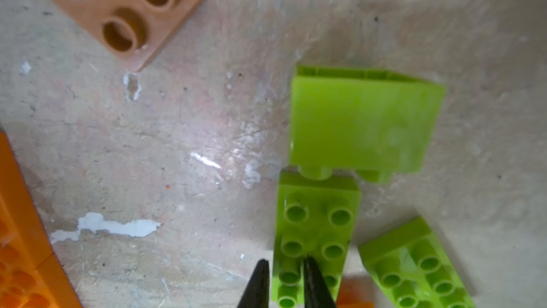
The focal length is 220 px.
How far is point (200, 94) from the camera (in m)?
0.078
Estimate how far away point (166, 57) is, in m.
0.074
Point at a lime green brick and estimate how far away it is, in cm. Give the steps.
Location: (405, 260)
Endpoints: (393, 303), (454, 269)
Size in pixels = √((454 − 393)² + (303 − 269)²) = 70 px
True size ≈ 3.0 cm
Depth = focal length × true size ÷ size in pixels = 220 × 3.0 ÷ 70 = 9.4 cm
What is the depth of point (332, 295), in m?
0.097
